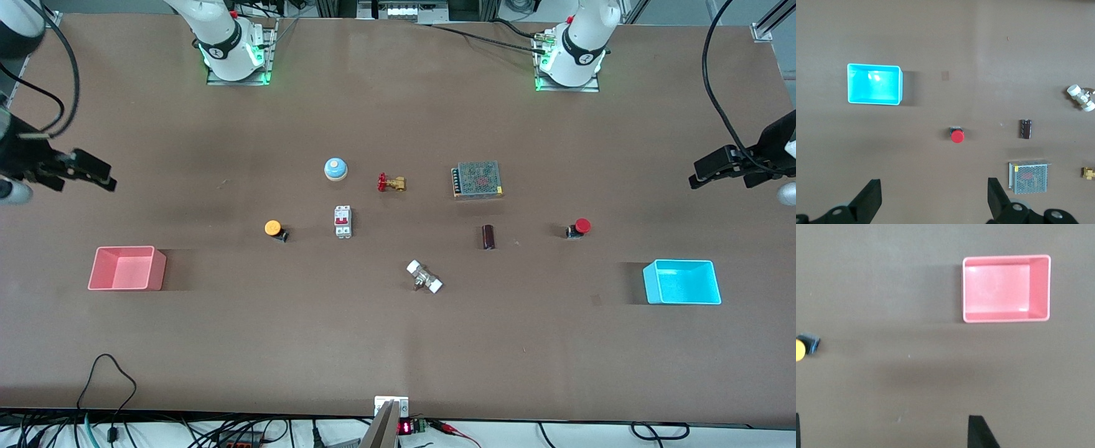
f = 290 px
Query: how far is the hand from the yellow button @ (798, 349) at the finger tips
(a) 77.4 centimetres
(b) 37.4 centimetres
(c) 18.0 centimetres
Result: (b)
